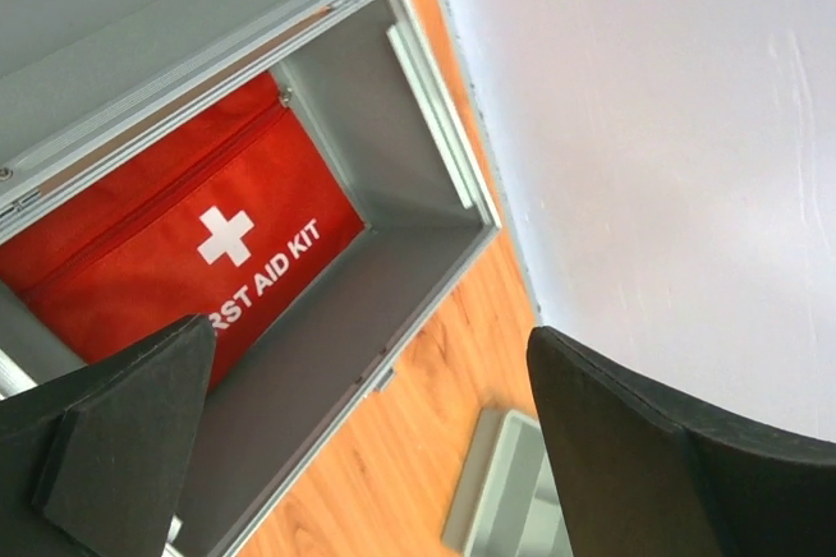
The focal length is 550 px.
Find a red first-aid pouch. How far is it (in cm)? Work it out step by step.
Location: (203, 233)
Edges: (67, 343), (327, 169)
Apparent size = sqrt((327 - 67)**2 + (343 - 169)**2) = 313 px
Actual size ~ 18.5 cm
Depth = focal length * actual size / apparent size = 550 * 18.5 / 313 = 32.5 cm
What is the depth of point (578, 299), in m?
0.582
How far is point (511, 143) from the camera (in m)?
0.533
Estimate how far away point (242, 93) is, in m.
0.328
